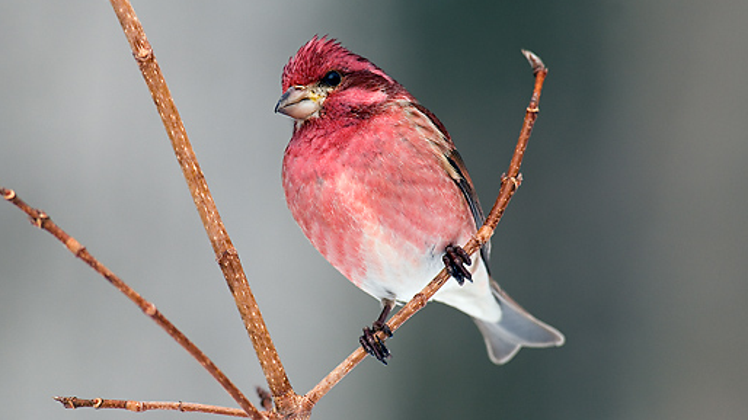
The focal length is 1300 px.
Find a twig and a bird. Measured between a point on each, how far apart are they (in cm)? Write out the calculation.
Twig: at (470, 247), depth ~ 36.5 cm
Bird: at (389, 195), depth ~ 43.9 cm
Gap in the image plane ~ 2.5 cm
Depth gap = 43.9 - 36.5 = 7.4 cm
Distance = sqrt(gap in the image plane**2 + depth gap**2) = sqrt(2.5**2 + 7.4**2) = 7.8 cm
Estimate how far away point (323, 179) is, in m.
0.44
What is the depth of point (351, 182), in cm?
43.6
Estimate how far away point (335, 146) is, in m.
0.43
